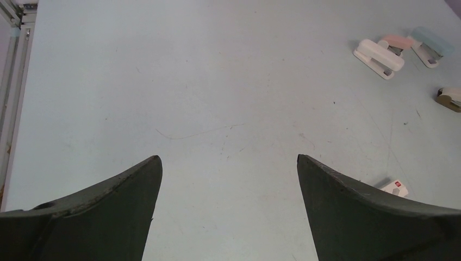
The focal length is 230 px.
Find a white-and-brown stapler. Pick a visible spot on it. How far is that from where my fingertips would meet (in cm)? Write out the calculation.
Where the fingertips would meet: pixel (229, 159), depth ≈ 14.9 cm
White-and-brown stapler: pixel (449, 99), depth ≈ 50.8 cm
Forward = object depth - fingertip depth = 50.8 - 14.9 = 35.9 cm
Right of the fingertips ≈ 47.9 cm
Down from the fingertips ≈ -8.8 cm
Total distance = sqrt(forward^2 + right^2 + down^2) = sqrt(35.9^2 + 47.9^2 + (-8.8)^2) = 60.5 cm
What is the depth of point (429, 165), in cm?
45.6
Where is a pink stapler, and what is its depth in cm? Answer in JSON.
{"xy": [396, 42], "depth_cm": 54.5}
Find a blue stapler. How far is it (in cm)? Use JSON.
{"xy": [429, 46], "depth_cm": 55.5}
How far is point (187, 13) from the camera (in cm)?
56.0
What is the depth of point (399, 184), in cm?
41.2
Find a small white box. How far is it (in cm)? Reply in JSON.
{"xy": [395, 187], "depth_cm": 40.8}
